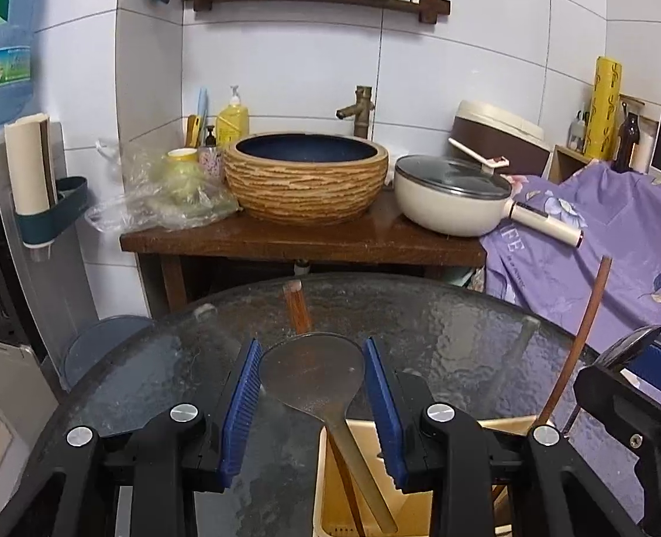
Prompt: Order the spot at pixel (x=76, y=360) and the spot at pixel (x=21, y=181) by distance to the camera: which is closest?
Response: the spot at pixel (x=21, y=181)

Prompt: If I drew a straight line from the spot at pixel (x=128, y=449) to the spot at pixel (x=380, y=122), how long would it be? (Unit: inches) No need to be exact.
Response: approximately 43 inches

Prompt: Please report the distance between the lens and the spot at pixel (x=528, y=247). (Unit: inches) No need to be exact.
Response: approximately 28 inches

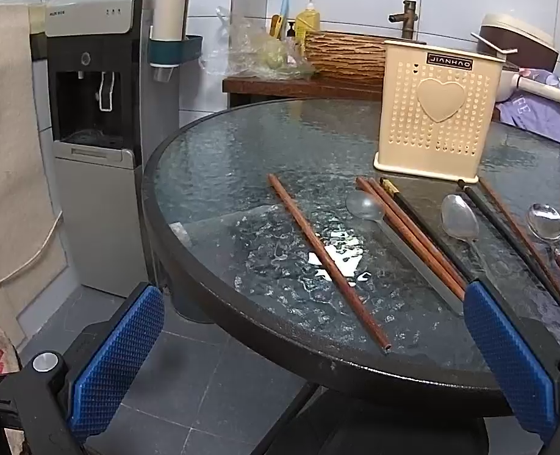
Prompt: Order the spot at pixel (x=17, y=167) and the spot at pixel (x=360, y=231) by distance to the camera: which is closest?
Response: the spot at pixel (x=360, y=231)

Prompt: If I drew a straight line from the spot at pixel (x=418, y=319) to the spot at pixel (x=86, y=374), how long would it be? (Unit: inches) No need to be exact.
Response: approximately 8 inches

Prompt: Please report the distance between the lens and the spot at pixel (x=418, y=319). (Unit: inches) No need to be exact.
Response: approximately 9 inches

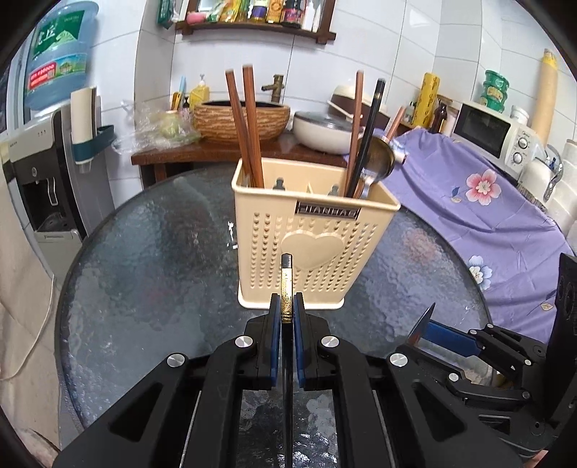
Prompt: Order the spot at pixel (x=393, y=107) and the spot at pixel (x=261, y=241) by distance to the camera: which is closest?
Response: the spot at pixel (x=261, y=241)

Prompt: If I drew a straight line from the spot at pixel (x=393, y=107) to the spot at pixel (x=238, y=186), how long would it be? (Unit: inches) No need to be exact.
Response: approximately 53 inches

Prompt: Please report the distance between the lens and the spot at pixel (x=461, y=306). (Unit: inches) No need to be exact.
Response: approximately 12 inches

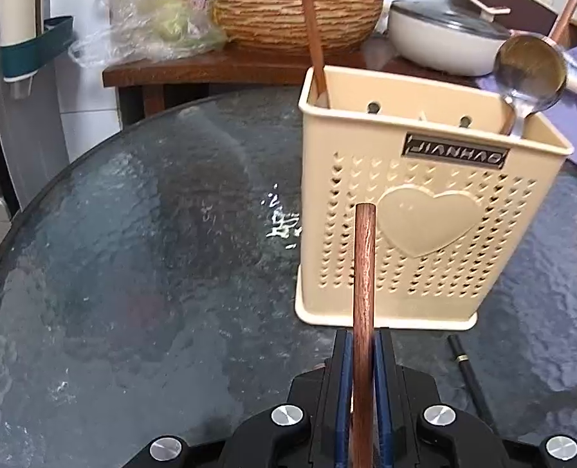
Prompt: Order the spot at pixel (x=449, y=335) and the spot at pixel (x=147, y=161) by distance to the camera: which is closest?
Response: the spot at pixel (x=449, y=335)

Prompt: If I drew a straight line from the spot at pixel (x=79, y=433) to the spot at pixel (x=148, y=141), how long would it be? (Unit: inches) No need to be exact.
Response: approximately 14 inches

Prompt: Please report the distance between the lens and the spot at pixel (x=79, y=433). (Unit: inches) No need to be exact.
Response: approximately 8 inches

